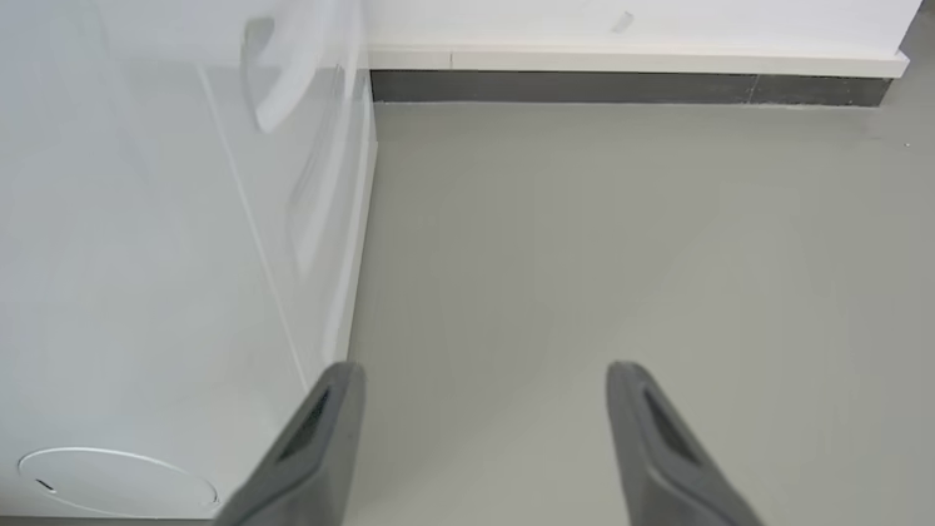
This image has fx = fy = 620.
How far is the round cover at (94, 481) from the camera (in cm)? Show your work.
Physical span ~ 11.9 cm
Opposite edges: (22, 476), (215, 490)
Span in the image = sqrt((215 - 22)**2 + (490 - 476)**2) = 194 px
Depth = focal length * physical span / span in the image = 620 * 11.9 / 194 = 38.0 cm
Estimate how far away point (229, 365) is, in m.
0.290
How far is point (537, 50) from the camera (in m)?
0.770
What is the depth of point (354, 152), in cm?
60.9
